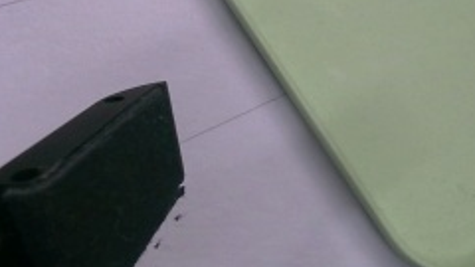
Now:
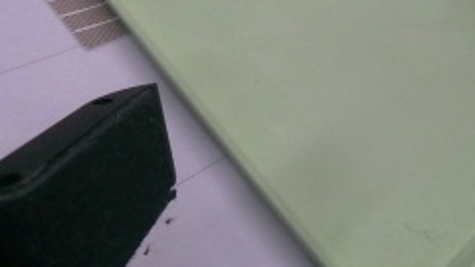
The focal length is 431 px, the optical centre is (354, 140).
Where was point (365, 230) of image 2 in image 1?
[418, 186]
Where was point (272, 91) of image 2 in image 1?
[334, 35]
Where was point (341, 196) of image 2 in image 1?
[397, 149]
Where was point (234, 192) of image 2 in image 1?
[290, 132]
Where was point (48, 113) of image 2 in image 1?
[113, 32]
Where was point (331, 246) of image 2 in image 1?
[383, 197]
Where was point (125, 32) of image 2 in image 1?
out of view
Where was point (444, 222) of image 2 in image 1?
out of view
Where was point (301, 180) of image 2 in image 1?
[358, 128]
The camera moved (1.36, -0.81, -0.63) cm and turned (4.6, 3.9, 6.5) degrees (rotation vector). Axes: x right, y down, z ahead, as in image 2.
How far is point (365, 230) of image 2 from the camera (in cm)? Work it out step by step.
In image 1: (418, 186)
Lens distortion: small
Without the rotation = (418, 186) rotated by (-4.6, -3.9, -6.5) degrees = (396, 215)
Shift in x = 396 − 365 = 31 px
Pixels from centre = 396 − 354 = 42 px
Depth = (focal length × move right − pixels from centre × move ahead) ÷ shift = (431 × 1.36 − 42 × (-0.63)) ÷ 31 = (586.16 − (-26.46)) ÷ 31 = 612.62 ÷ 31 = 19.8 cm
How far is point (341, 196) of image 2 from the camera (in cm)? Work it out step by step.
In image 1: (397, 149)
Lens distortion: small
Without the rotation = (397, 149) rotated by (-4.6, -3.9, -6.5) degrees = (370, 180)
Shift in x = 370 − 341 = 29 px
Pixels from centre = 370 − 354 = 16 px
Depth = (focal length × move right − pixels from centre × move ahead) ÷ shift = (431 × 1.36 − 16 × (-0.63)) ÷ 29 = (586.16 − (-10.08)) ÷ 29 = 596.24 ÷ 29 = 20.6 cm
